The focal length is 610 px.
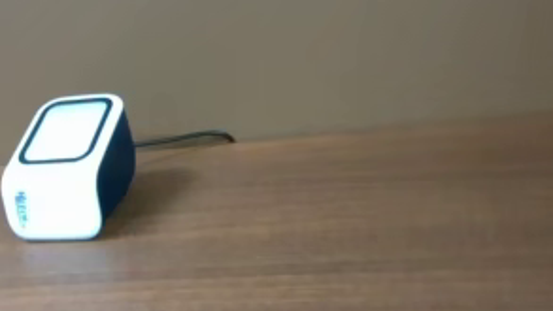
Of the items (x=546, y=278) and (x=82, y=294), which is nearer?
(x=546, y=278)

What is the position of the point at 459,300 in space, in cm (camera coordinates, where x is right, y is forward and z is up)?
(11.1, 37.8, -8.9)

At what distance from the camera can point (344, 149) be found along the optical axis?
1.915 feet

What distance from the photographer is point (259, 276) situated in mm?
428

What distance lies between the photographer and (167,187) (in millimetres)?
567

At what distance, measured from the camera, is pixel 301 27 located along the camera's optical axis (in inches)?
22.85

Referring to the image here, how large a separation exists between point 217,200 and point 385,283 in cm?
18.3

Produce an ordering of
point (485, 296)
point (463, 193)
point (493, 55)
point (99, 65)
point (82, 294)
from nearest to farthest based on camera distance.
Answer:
point (485, 296) < point (82, 294) < point (463, 193) < point (493, 55) < point (99, 65)

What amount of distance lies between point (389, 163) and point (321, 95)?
4.19 inches

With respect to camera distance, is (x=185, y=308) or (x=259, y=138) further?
(x=259, y=138)

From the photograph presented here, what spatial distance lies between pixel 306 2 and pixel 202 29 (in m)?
0.10

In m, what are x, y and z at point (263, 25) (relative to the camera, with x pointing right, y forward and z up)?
(-0.013, 0.582, 0.124)

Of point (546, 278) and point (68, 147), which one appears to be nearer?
point (546, 278)

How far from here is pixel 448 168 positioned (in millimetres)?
527

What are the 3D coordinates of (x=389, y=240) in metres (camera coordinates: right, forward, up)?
(0.081, 0.444, -0.061)

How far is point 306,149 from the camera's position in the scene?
595 millimetres

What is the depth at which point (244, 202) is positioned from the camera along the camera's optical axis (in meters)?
0.52

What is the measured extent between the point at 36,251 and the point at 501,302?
356 millimetres

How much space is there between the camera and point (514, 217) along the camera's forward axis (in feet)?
1.47

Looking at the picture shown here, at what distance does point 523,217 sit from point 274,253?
0.18 m

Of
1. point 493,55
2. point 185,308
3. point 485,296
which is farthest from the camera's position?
point 493,55

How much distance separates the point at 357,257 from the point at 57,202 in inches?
9.58

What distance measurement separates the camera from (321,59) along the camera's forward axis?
1.943 ft
